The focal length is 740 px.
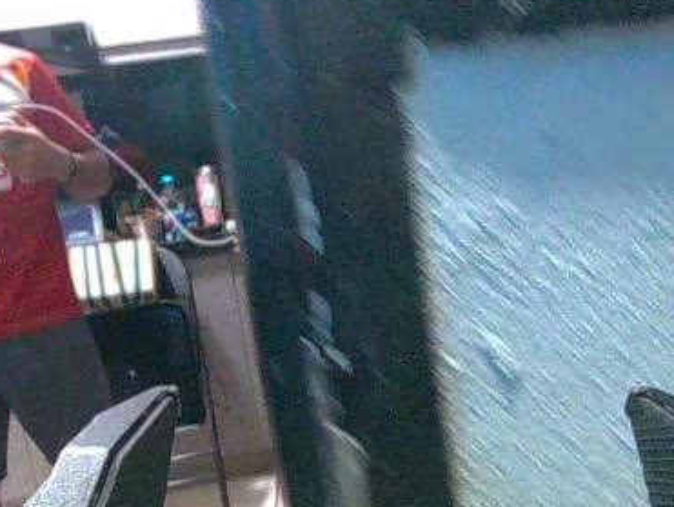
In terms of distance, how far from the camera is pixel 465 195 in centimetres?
15.1

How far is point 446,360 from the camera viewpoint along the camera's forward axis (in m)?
0.157

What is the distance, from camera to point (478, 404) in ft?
0.518

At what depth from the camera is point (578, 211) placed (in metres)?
0.150

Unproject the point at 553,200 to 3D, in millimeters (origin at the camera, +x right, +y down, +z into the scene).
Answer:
(43, -10, 150)

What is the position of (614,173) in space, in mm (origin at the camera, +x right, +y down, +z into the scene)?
(55, -16, 149)

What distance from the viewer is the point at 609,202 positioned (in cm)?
15.0

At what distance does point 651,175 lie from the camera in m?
0.148

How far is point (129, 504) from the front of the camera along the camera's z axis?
0.278 ft

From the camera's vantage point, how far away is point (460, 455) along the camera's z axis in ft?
0.527

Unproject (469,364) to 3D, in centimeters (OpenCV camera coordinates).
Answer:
(2.8, 2.4, 15.7)

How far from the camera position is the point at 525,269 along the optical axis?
15.2 cm

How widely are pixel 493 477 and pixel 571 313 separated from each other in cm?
4.0

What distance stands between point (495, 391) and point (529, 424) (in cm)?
1.0

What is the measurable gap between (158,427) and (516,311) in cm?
8.4

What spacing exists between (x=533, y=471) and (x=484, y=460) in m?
0.011
